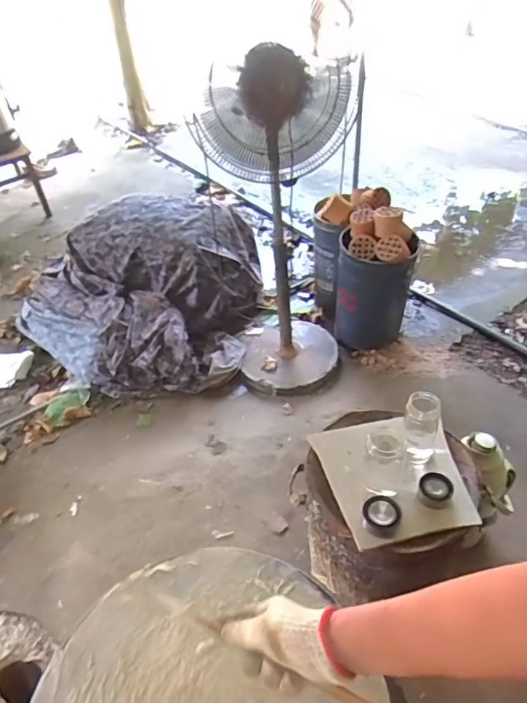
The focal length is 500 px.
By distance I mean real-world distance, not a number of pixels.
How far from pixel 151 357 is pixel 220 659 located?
1.516 metres

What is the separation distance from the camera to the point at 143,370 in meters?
2.019

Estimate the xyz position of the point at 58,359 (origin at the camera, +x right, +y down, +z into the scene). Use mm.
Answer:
(-922, 37, 2225)

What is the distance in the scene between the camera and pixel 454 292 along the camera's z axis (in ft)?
8.238

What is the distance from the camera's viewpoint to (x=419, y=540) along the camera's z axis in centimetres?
100.0

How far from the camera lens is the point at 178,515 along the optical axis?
161.2cm

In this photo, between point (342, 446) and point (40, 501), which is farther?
point (40, 501)

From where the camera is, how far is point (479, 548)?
1.509 meters

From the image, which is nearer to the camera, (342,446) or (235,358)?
(342,446)

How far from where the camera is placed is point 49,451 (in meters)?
1.881

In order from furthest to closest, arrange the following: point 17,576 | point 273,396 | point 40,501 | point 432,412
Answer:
point 273,396, point 40,501, point 17,576, point 432,412

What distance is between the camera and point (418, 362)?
6.952 feet

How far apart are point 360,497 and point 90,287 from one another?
1.817m

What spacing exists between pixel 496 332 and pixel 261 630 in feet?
6.846

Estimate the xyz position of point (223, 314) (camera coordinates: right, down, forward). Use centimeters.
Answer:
(-17.6, -16.4, 218.6)

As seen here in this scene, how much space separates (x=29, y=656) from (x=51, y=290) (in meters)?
1.796

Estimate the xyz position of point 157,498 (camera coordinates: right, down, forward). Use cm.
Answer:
(-36.1, 49.9, 168.3)

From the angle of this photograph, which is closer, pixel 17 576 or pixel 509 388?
pixel 17 576

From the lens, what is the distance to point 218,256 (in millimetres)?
2246

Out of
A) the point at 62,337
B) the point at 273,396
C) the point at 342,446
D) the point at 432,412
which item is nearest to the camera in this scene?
the point at 432,412

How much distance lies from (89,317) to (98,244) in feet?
1.116

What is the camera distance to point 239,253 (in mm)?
2399

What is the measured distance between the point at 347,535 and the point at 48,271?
2155 millimetres
